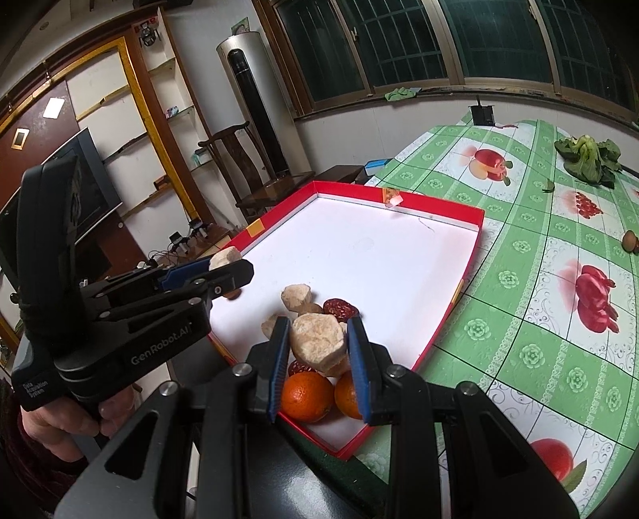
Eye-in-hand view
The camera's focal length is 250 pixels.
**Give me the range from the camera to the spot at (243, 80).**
approximately 1.36 meters

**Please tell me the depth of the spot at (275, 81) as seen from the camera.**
approximately 1.48 meters

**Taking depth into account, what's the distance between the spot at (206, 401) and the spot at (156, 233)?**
approximately 2.00 meters

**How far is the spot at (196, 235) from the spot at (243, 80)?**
approximately 1.23 meters

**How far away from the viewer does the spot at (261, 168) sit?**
approximately 1.72 meters

